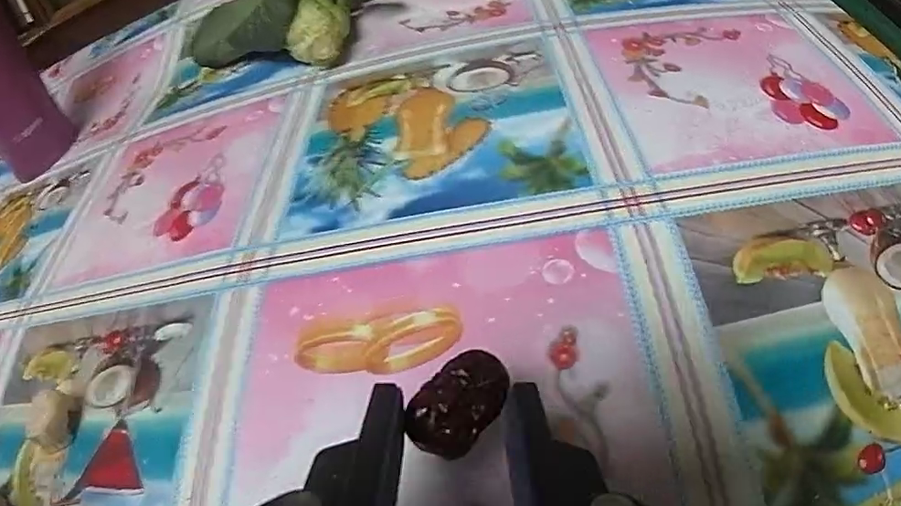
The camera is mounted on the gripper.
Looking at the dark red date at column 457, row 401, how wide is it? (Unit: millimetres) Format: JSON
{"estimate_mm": 18}
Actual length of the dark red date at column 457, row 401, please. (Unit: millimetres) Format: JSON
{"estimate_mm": 29}
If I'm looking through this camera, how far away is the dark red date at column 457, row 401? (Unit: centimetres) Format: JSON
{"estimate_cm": 12.7}
